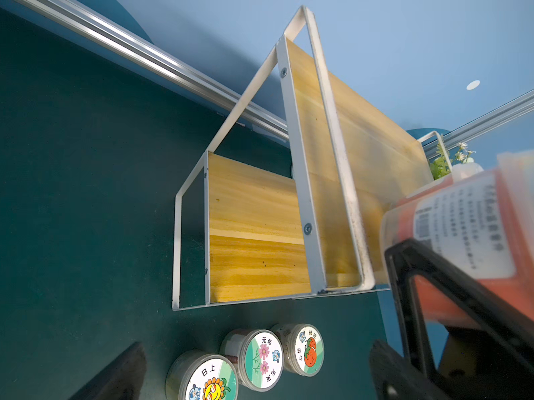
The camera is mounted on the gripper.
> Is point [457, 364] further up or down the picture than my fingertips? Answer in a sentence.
In the picture, point [457, 364] appears further down.
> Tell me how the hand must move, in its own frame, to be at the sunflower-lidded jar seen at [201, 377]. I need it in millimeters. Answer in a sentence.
It's 77 millimetres to the left, 228 millimetres down and 114 millimetres forward.
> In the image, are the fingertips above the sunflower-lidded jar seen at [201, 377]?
Yes.
